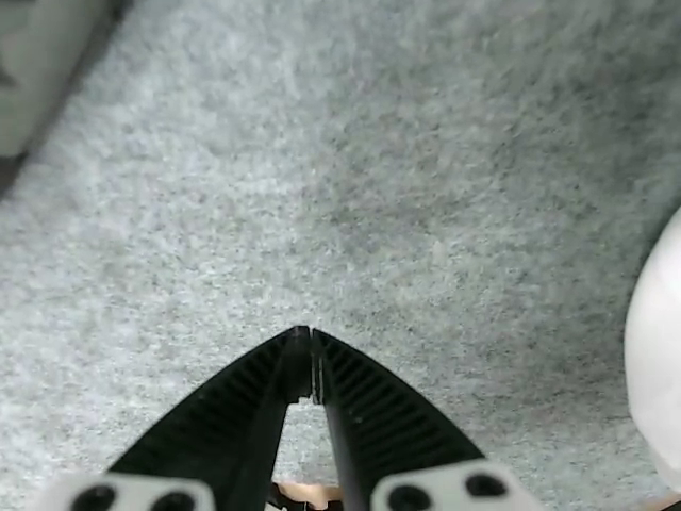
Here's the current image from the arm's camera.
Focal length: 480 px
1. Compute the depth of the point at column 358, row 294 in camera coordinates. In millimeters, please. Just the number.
143
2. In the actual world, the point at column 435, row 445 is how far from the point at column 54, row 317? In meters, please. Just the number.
0.124
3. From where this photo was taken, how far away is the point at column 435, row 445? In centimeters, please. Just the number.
8.7
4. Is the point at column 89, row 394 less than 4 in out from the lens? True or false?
False
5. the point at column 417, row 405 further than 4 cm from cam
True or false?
True
